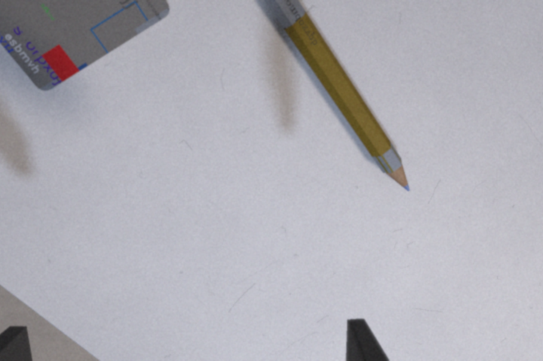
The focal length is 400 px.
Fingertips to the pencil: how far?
The pencil is located 10.2 centimeters from the end effector's fingertips.
